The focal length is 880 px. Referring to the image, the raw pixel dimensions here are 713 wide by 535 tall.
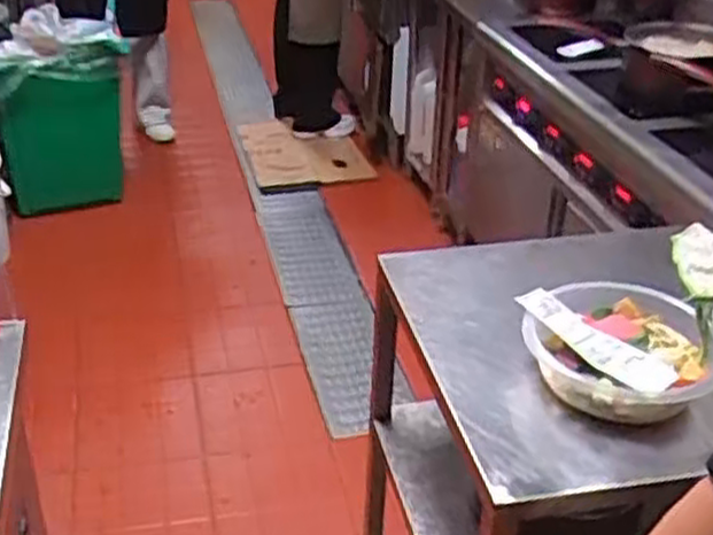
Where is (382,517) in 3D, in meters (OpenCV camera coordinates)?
(0.050, 0.487, 1.735)

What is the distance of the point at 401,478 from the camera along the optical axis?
1.381 m

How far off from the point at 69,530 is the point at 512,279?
1.131 meters

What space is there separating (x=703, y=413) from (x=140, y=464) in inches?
54.29

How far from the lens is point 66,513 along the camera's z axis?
1849 mm

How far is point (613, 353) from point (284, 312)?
171.7 centimetres

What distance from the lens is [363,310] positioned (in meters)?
2.805

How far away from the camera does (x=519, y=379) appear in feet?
3.606

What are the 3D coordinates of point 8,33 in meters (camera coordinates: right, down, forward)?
(-1.028, -0.691, 2.550)

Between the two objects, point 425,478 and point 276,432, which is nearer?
point 425,478

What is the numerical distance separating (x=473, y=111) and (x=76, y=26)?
1225 millimetres

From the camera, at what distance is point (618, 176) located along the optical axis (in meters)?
1.821

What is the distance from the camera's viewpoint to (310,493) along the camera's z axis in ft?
6.801

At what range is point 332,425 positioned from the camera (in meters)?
2.285

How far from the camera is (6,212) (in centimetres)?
275.4

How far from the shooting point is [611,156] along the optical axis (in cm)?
182.8

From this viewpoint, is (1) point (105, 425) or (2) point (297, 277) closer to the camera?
(1) point (105, 425)

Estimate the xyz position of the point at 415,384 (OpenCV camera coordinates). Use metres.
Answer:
(0.097, 0.194, 1.485)

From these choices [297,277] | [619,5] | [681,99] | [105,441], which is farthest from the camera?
[297,277]

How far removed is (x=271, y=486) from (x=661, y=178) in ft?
3.563

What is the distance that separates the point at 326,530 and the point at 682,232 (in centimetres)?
103.4

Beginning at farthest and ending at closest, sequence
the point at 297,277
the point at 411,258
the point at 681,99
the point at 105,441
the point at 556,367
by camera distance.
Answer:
1. the point at 297,277
2. the point at 105,441
3. the point at 681,99
4. the point at 411,258
5. the point at 556,367
